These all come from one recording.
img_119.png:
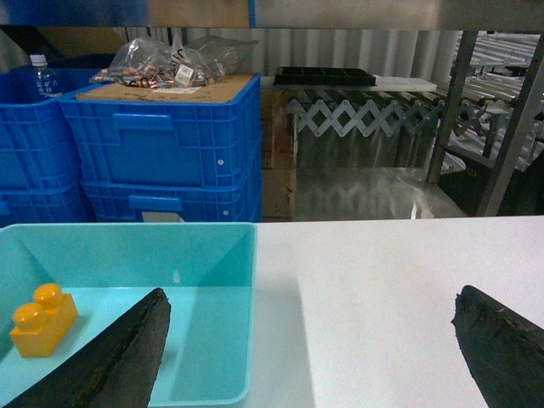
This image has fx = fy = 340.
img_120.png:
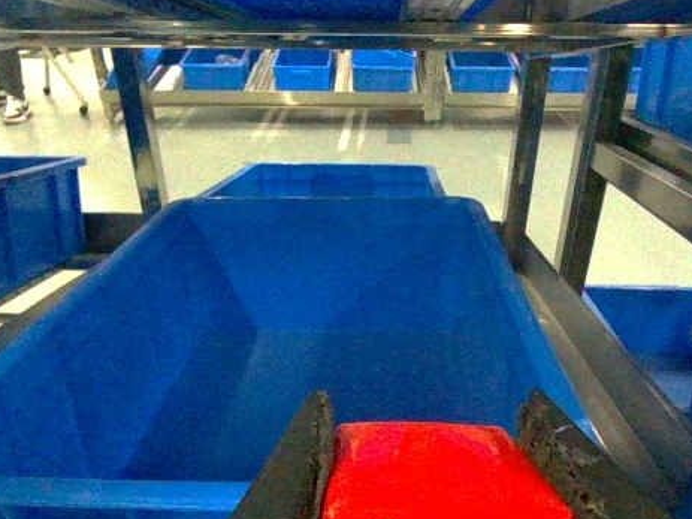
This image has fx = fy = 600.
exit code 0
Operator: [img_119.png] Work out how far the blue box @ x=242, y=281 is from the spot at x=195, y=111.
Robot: roughly 30.3cm
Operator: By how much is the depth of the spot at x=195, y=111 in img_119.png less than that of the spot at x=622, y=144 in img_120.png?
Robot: 37.2cm
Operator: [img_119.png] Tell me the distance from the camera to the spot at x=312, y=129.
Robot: roughly 151.2cm
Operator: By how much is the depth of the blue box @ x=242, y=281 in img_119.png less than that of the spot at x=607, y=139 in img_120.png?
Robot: 47.9cm
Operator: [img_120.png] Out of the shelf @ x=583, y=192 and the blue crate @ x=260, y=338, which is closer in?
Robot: the blue crate
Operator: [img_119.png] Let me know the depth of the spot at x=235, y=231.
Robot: roughly 43.4cm
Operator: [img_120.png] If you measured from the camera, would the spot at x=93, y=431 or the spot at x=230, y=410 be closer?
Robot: the spot at x=93, y=431
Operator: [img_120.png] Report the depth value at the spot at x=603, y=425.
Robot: roughly 59.2cm
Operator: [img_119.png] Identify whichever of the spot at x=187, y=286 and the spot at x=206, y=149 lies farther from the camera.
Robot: the spot at x=206, y=149
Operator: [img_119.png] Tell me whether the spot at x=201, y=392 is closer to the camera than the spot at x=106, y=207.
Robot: yes
